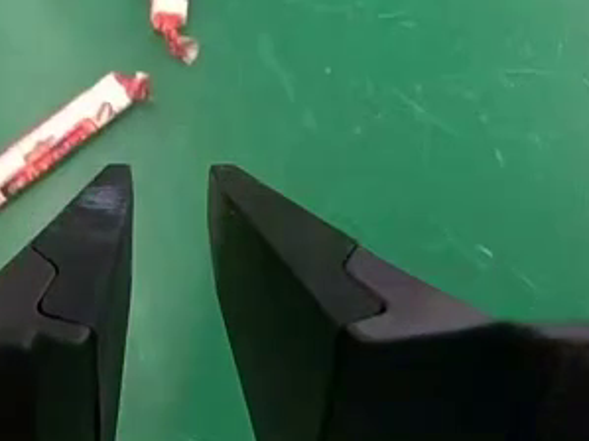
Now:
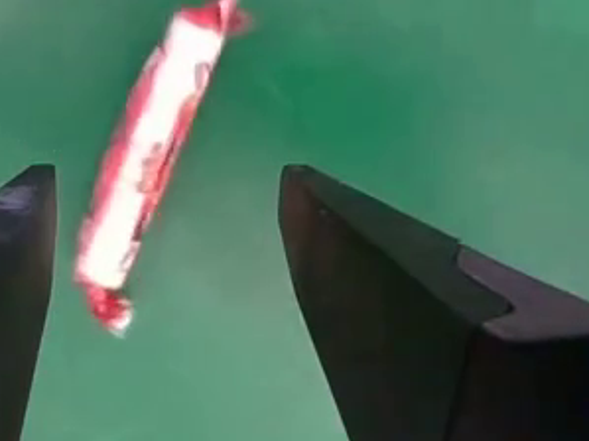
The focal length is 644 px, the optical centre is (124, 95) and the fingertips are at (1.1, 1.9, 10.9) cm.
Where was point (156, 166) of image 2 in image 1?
[44, 148]
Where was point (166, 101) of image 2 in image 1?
[71, 114]
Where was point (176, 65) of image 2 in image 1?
[93, 95]
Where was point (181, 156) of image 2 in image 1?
[67, 155]
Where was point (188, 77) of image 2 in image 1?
[93, 107]
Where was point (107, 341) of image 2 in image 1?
out of view
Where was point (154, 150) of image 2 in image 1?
[48, 138]
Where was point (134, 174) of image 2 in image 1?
[27, 147]
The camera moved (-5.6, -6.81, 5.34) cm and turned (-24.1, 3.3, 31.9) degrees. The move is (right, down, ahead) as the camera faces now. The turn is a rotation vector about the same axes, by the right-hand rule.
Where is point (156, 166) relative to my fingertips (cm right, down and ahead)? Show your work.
Match in image 1: (44, 148)
Lens distortion: small
Without the rotation = (44, 148) rotated by (24.1, -3.3, -31.9) degrees = (-31, -69)
Shift in y = -69 - 166 = -235 px
Pixels from centre = -69 - 95 = -164 px
Depth = (focal length * move down - pixels from centre * move ahead) / shift = (644 * (-6.81) - (-164) * 5.34) / (-235) = (-4385.64 - (-875.76)) / (-235) = -3509.88 / (-235) = 14.9 cm
Right of the camera = (x - centre x) * depth / focal length = (156 - 124) * 14.9 / 644 = 0.7 cm
Down from the camera = (y - centre y) * depth / focal length = (166 - 95) * 14.9 / 644 = 1.6 cm
From the fingertips = (right, down, depth) - fingertips = (0.7, 1.6, 14.9) - (1.1, 1.9, 10.9) = (-0.4, -0.3, 4.0) cm
Between the fingers? no
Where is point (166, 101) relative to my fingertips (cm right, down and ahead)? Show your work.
Match in image 1: (71, 114)
Lens distortion: small
Without the rotation = (71, 114) rotated by (24.1, -3.3, -31.9) degrees = (-29, -117)
Shift in y = -117 - 101 = -218 px
Pixels from centre = -117 - 95 = -212 px
Depth = (focal length * move down - pixels from centre * move ahead) / shift = (644 * (-6.81) - (-212) * 5.34) / (-218) = (-4385.64 - (-1132.08)) / (-218) = -3253.56 / (-218) = 14.9 cm
Right of the camera = (x - centre x) * depth / focal length = (166 - 124) * 14.9 / 644 = 1.0 cm
Down from the camera = (y - centre y) * depth / focal length = (101 - 95) * 14.9 / 644 = 0.1 cm
From the fingertips = (right, down, depth) - fingertips = (1.0, 0.1, 14.9) - (1.1, 1.9, 10.9) = (-0.1, -1.8, 4.0) cm
Between the fingers? no
